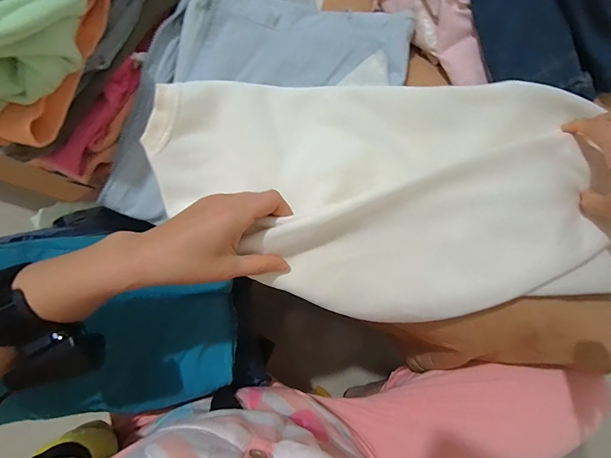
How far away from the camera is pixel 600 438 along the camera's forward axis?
2.419ft

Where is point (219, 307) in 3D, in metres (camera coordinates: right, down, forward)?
(-0.107, 0.098, 0.442)

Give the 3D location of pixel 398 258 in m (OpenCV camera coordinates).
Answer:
(0.097, 0.031, 0.354)

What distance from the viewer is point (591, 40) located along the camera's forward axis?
1.220 feet

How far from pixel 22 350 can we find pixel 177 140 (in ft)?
0.727

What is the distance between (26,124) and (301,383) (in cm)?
67.2

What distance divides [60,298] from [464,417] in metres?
0.459

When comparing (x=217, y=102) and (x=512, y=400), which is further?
(x=512, y=400)

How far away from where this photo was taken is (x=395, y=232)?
0.347 m

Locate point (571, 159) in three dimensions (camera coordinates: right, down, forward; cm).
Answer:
(28.4, -7.4, 35.7)

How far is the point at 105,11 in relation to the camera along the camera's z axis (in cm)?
35.6

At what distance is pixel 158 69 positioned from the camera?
399 millimetres

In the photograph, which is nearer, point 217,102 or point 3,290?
point 3,290

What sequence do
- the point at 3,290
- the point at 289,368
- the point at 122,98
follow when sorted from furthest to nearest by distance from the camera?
the point at 289,368 → the point at 122,98 → the point at 3,290

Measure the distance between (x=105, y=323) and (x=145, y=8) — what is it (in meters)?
0.346

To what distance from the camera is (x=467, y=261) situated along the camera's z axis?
1.140 feet

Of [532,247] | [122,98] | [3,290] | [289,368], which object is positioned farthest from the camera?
[289,368]

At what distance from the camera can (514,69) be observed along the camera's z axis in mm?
352

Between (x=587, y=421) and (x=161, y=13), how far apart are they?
0.686m

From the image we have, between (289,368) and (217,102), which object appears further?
(289,368)

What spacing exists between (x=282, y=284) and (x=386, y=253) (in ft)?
0.362

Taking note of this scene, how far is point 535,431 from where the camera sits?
406mm

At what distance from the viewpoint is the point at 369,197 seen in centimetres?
32.9
